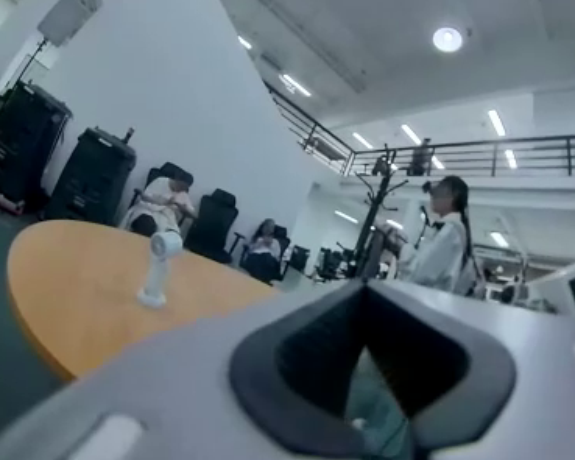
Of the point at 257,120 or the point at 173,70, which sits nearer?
the point at 173,70

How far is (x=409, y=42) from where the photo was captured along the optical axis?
3168mm

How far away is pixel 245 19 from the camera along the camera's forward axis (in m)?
4.545

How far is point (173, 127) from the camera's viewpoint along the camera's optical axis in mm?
2431

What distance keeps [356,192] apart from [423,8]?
3766mm

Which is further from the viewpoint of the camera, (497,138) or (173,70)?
(497,138)

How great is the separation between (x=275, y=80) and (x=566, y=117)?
6911 mm

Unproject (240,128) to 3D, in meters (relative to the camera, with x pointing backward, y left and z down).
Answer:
(-2.768, 0.619, -1.212)

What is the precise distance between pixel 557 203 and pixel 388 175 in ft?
7.893

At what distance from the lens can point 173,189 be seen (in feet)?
7.867

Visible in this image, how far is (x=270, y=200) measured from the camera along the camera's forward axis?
3156mm

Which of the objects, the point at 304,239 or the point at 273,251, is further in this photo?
the point at 304,239

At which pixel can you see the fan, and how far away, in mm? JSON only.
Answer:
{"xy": [158, 270], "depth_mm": 519}

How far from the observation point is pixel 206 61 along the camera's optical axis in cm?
236.0

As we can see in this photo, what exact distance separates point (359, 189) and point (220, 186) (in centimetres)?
272.1

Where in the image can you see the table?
[83, 314]

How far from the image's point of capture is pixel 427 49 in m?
3.061

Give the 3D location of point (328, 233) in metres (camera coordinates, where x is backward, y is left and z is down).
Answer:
(-5.988, -1.008, 0.096)

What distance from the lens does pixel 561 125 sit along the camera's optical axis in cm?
162.7
